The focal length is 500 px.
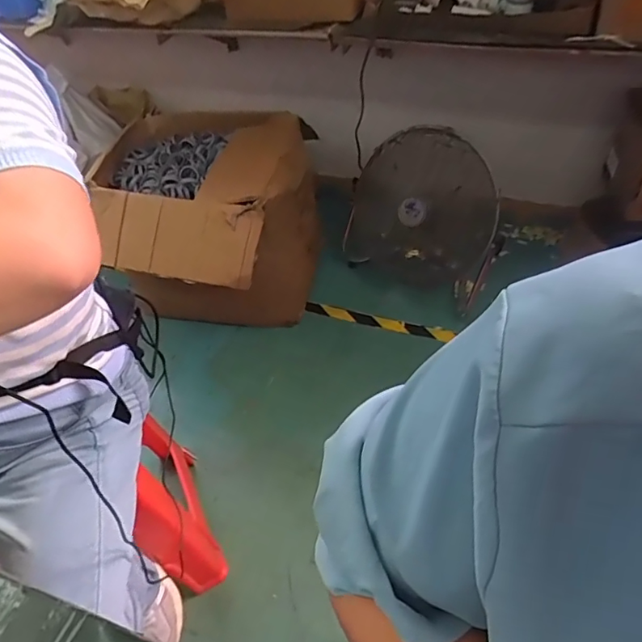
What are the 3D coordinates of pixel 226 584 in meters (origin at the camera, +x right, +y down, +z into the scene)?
(-0.195, 0.546, 1.027)

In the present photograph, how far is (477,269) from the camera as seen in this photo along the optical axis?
1496 millimetres

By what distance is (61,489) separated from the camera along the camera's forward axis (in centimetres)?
59.3

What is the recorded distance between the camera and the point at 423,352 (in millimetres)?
1389

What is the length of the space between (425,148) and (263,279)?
0.57 meters

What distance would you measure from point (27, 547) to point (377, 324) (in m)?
1.09

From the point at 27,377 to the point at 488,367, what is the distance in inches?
22.26

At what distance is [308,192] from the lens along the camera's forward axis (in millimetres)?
1391

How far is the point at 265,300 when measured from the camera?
57.31 inches

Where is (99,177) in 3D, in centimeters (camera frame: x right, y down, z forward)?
(-58.6, -37.9, 130.8)

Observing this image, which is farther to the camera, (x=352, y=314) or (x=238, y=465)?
(x=352, y=314)

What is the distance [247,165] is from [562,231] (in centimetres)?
113.1

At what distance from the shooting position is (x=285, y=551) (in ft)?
3.51

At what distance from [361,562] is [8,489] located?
539mm

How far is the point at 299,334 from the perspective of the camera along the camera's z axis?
1479 millimetres

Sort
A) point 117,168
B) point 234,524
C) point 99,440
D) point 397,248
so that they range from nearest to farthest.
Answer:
point 99,440 → point 234,524 → point 117,168 → point 397,248

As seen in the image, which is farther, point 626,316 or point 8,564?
point 8,564

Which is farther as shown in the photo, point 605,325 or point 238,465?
point 238,465

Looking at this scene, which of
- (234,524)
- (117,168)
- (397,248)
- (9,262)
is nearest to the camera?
(9,262)

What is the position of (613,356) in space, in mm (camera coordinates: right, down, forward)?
(101, 12, 171)

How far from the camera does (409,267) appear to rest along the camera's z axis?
1522mm

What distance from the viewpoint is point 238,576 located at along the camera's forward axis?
1.04 metres

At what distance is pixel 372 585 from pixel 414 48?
47.03 inches
